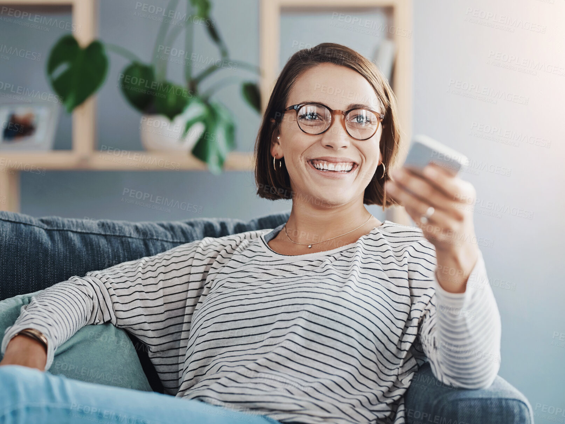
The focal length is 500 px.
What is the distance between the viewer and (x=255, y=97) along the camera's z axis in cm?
207

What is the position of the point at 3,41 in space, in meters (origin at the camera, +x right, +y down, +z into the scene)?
(-1.30, -0.80, 2.34)

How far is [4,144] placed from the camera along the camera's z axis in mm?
2120

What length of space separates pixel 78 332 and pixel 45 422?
1.35ft

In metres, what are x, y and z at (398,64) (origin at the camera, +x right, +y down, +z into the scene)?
(0.46, -0.59, 2.00)

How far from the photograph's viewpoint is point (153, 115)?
210 centimetres

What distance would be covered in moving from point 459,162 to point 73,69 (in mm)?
1791

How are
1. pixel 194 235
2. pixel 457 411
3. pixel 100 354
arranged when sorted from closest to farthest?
1. pixel 457 411
2. pixel 100 354
3. pixel 194 235

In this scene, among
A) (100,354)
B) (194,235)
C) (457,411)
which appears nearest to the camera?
(457,411)

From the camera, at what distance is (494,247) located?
2.09 meters

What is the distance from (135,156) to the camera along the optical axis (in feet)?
6.71

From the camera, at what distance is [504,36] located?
2.12m

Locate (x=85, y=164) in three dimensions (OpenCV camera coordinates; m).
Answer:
(-0.81, -0.20, 2.06)

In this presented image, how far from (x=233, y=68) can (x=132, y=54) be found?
1.46 ft

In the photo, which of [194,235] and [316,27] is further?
[316,27]

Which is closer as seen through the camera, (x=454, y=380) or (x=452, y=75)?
(x=454, y=380)

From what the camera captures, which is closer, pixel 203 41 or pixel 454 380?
pixel 454 380

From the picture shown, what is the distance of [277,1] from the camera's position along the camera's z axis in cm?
204

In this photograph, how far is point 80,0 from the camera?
205 cm

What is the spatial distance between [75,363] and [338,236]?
64 centimetres

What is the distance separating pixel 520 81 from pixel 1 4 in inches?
87.5

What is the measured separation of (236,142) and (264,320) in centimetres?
144

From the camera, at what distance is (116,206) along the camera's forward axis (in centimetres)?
237
